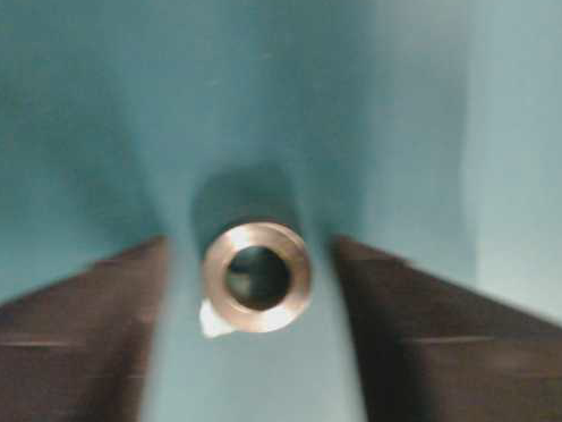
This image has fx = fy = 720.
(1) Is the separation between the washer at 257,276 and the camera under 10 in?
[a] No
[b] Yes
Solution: b
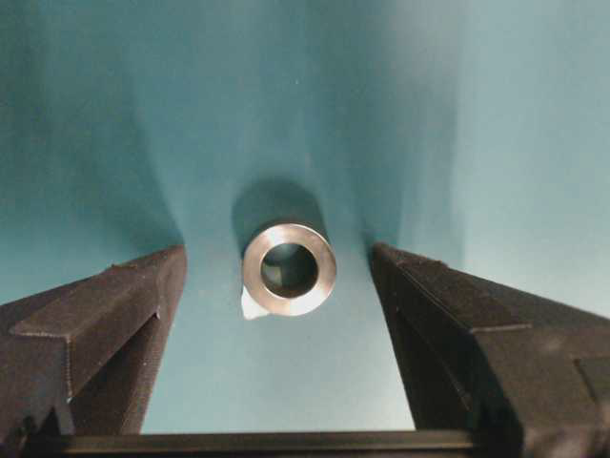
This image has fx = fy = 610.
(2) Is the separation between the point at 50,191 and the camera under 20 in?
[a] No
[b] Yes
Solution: b
